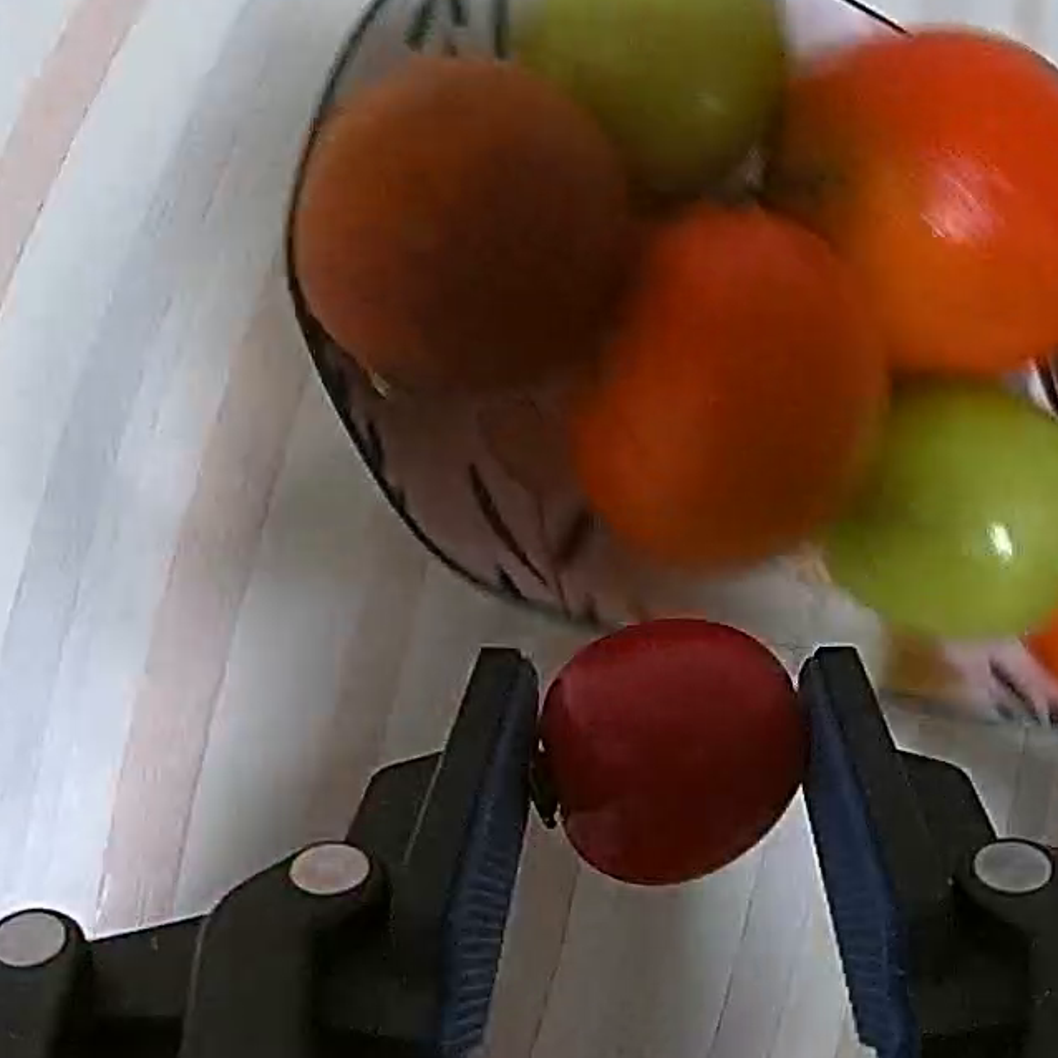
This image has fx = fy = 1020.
The true width of the red fruit at x=675, y=752 is 3.1 centimeters.
Comparing the bowl at x=390, y=428 with the red fruit at x=675, y=752, the object at greater depth is the bowl.
